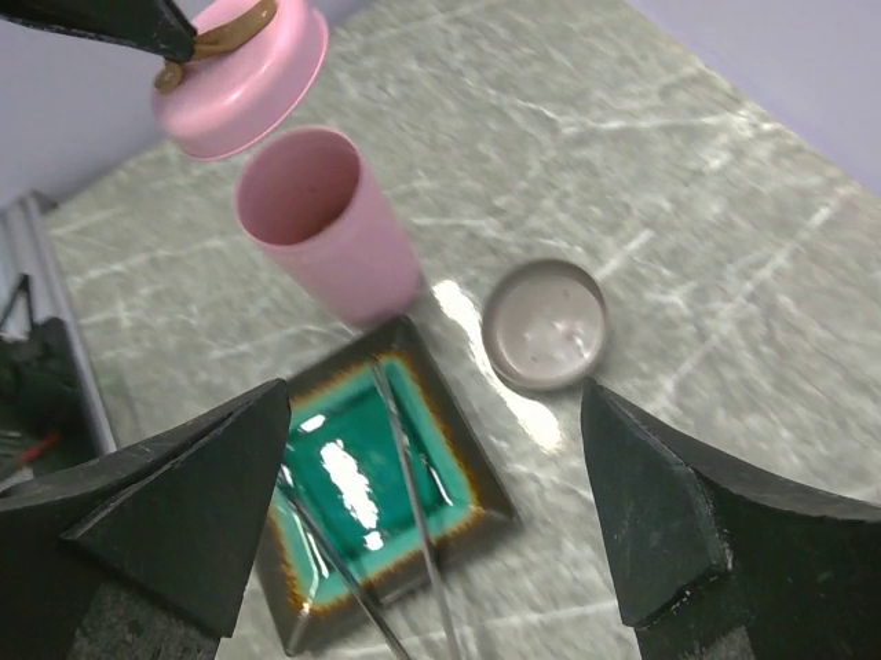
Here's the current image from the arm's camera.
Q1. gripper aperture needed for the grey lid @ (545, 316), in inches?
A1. 4.3 inches

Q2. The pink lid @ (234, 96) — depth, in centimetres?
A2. 26.8 centimetres

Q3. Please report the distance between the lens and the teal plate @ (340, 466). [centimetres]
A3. 46.4 centimetres

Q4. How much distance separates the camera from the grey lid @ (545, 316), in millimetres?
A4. 486 millimetres

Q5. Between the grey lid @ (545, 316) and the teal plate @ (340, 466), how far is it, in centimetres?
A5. 22.2 centimetres

